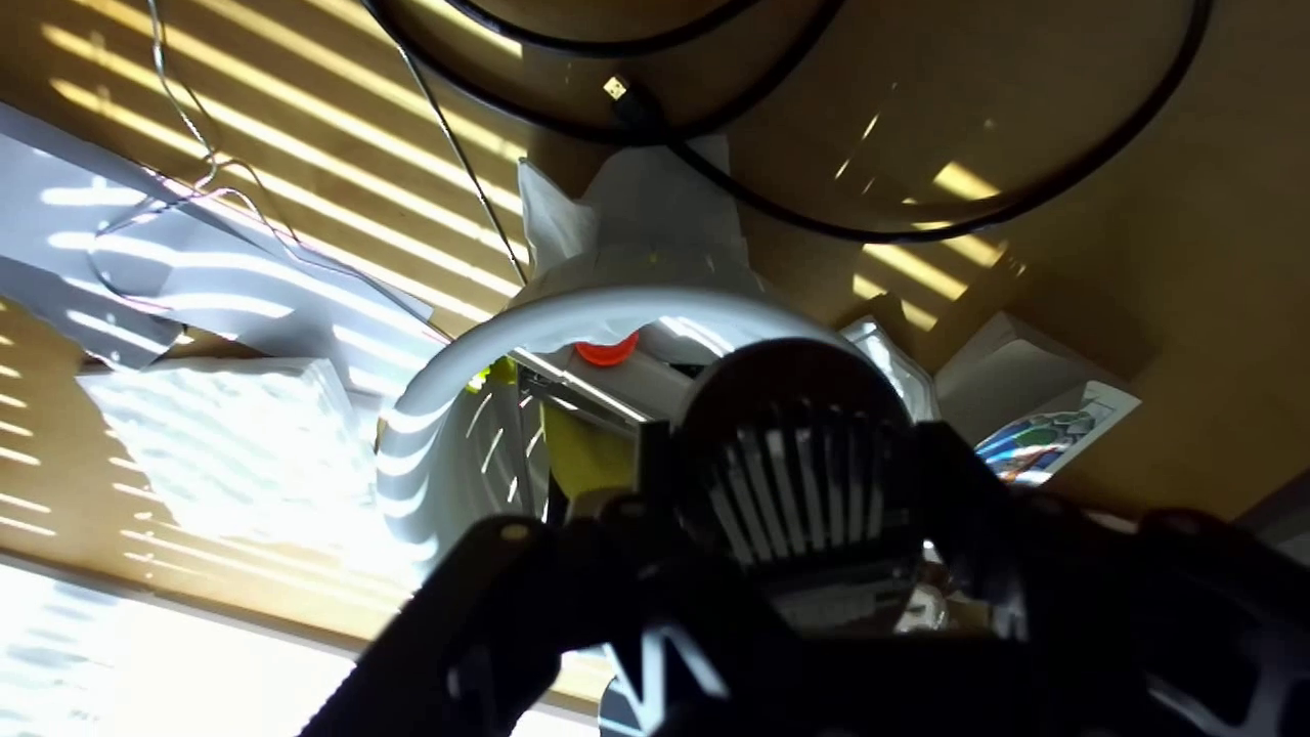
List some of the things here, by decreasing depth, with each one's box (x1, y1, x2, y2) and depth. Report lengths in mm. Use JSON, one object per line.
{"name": "white paper stack", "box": [78, 358, 398, 572], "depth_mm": 525}
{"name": "yellow object", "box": [541, 402, 635, 500], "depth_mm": 423}
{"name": "yellow object", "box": [465, 356, 517, 394], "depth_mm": 411}
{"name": "black cable", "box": [607, 0, 1213, 244], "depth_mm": 397}
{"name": "red round cap", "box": [574, 332, 639, 367], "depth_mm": 370}

